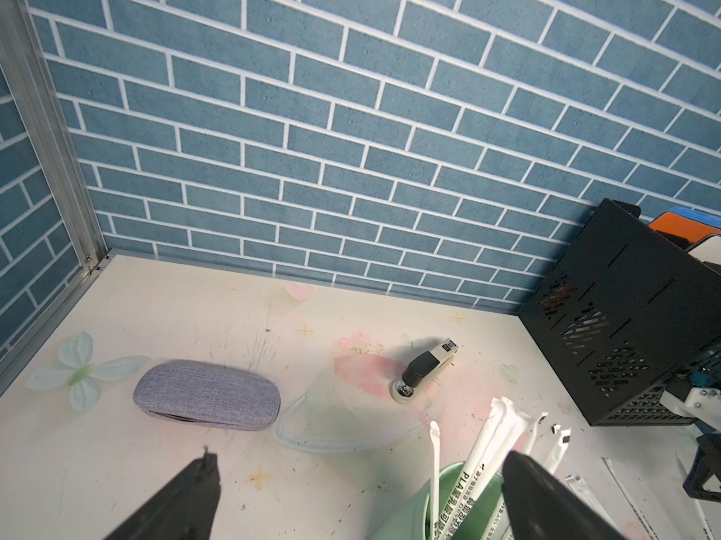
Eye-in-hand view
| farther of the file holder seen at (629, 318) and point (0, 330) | file holder seen at (629, 318) |
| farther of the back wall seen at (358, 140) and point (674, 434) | point (674, 434) |
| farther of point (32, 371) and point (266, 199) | point (266, 199) |
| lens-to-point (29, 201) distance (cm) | 42 |
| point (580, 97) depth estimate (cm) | 46 |
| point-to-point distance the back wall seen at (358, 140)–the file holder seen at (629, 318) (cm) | 50 |
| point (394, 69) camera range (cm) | 43 |
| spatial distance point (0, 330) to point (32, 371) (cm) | 10 |
